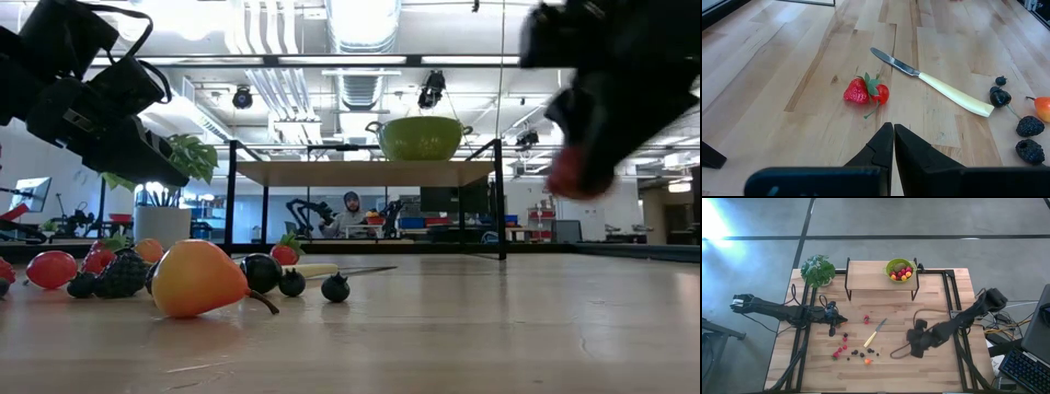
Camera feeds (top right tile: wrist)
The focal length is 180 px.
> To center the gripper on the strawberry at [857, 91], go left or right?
I'd say left.
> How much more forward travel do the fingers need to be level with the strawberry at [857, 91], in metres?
That'd be 0.114 metres.
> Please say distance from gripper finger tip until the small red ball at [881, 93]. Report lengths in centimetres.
I estimate 11.9 centimetres.
